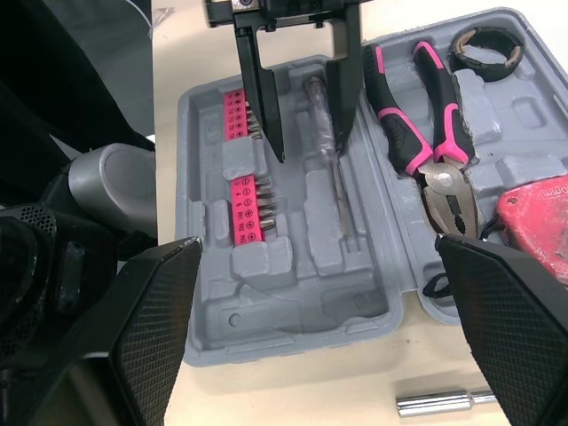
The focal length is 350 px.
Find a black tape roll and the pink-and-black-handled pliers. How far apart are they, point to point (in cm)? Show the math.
Black tape roll: pixel (498, 39), depth ≈ 23.3 cm
Pink-and-black-handled pliers: pixel (437, 168), depth ≈ 19.4 cm
Offset in the image plane ≈ 11.1 cm
Depth offset = 23.3 − 19.4 = 3.9 cm
Total distance = √(offset in the image plane² + depth offset²) = √(11.1² + 3.9²) = 11.8 cm
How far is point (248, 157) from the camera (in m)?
0.225
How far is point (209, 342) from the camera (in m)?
0.189
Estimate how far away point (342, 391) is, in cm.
18.0
